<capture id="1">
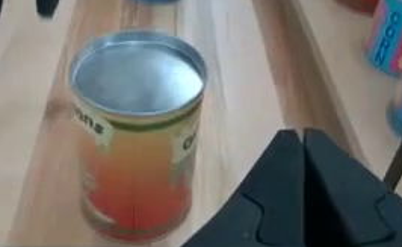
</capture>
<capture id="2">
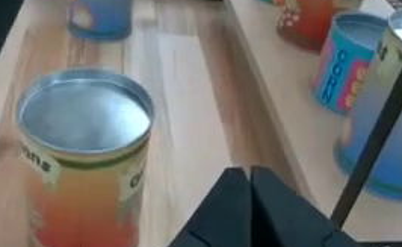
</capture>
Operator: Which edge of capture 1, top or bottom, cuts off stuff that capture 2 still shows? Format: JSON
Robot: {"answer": "top"}
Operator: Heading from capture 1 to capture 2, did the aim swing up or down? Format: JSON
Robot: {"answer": "up"}
